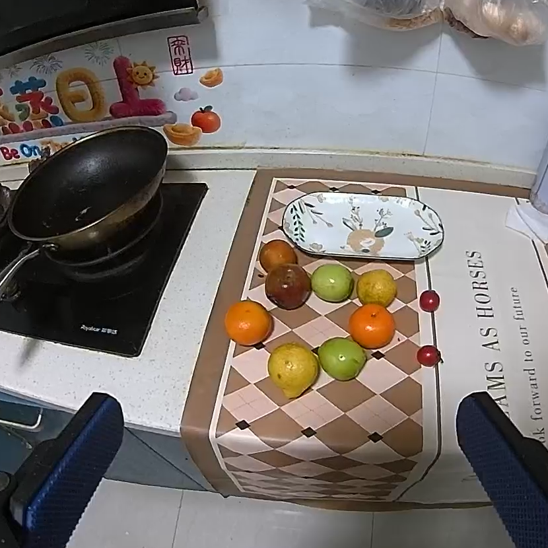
Held at the same distance in front of a wrist camera, which would block more of the view, the brownish fruit at pixel x=287, y=284 or the plate at pixel x=324, y=222?
the plate
If both were equally far from the lens, would the brownish fruit at pixel x=287, y=284 block more of the view behind it than the plate at pixel x=324, y=222?
no
Moving sideways at a steady speed, the pan at pixel x=100, y=180 would exit the picture quickest by heading which way, left or right?
left
